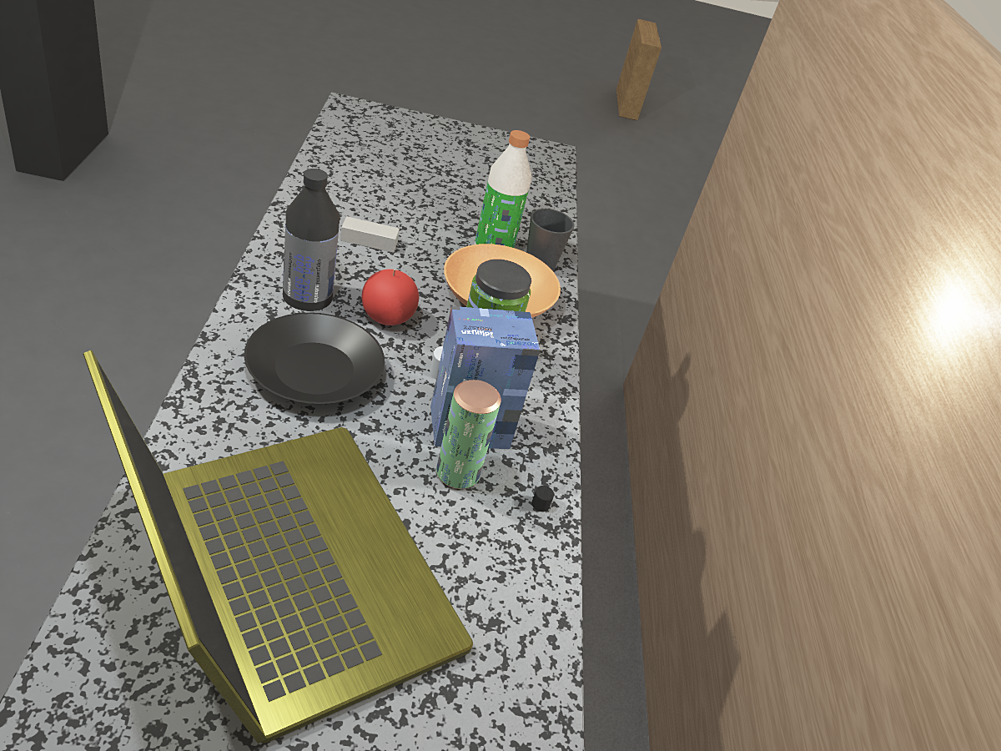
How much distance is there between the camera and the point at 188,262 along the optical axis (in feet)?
7.184

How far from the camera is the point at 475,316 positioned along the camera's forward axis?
973 millimetres

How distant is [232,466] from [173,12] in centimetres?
302.8

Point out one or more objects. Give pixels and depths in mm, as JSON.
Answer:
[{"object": "plate", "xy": [314, 358], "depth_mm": 1105}, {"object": "bottle", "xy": [505, 194], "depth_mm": 1286}]

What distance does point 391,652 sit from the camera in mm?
808

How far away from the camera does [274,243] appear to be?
4.210ft

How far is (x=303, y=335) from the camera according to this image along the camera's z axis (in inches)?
44.38

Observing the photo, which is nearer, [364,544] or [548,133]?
[364,544]

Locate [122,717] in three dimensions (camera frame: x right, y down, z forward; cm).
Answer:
(-32.6, 29.5, 72.6)

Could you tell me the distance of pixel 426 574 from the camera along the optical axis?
2.895 ft

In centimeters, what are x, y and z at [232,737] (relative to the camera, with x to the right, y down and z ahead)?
(-23.3, 31.5, 73.2)

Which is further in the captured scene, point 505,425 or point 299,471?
point 505,425

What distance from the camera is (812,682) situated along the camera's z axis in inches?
38.13

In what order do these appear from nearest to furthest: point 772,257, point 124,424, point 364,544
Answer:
point 124,424, point 364,544, point 772,257

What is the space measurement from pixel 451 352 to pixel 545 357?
10.96 inches

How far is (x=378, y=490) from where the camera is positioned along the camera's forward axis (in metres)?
0.953

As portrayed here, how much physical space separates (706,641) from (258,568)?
0.753 meters

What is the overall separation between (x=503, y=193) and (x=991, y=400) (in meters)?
0.748
